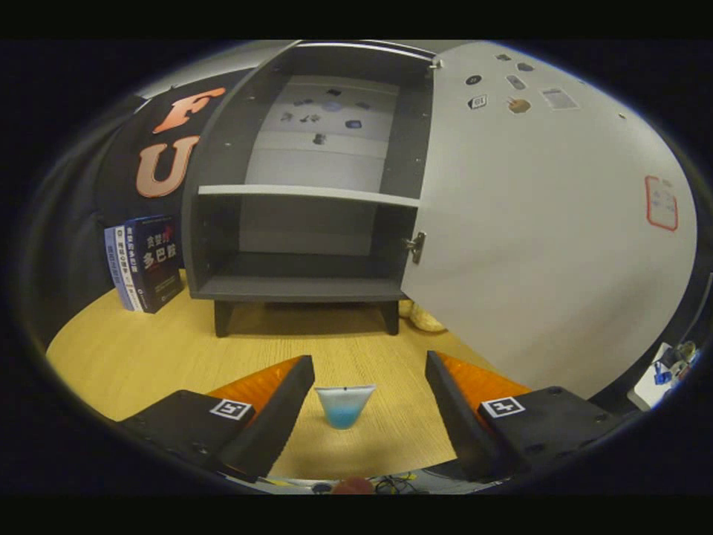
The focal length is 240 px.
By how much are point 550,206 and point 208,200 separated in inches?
20.99

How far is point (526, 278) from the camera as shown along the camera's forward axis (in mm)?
223

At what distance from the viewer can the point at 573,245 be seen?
165mm

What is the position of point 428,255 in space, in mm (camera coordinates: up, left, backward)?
(25, -129, -427)

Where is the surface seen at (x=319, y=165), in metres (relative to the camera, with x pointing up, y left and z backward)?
(0.369, 0.119, -0.699)

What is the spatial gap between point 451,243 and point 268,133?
0.67m

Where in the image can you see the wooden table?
[135, 357]

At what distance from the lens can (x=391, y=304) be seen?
521mm

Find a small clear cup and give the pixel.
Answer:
(344, 406)

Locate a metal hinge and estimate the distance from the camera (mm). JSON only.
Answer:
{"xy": [415, 246], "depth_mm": 466}

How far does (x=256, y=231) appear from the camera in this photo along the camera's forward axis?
2.296ft

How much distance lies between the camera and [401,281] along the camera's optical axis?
531 millimetres

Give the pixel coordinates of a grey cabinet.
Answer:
(306, 194)

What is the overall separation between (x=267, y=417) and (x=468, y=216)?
355 mm

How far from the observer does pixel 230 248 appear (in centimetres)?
59.8

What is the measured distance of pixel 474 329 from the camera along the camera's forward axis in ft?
0.98

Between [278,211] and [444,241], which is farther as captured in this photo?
[278,211]

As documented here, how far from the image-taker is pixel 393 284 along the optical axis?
54.9 cm

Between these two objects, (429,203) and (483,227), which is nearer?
(483,227)

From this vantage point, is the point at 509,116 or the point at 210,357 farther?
the point at 210,357

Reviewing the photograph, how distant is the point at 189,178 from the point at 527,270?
49.9cm
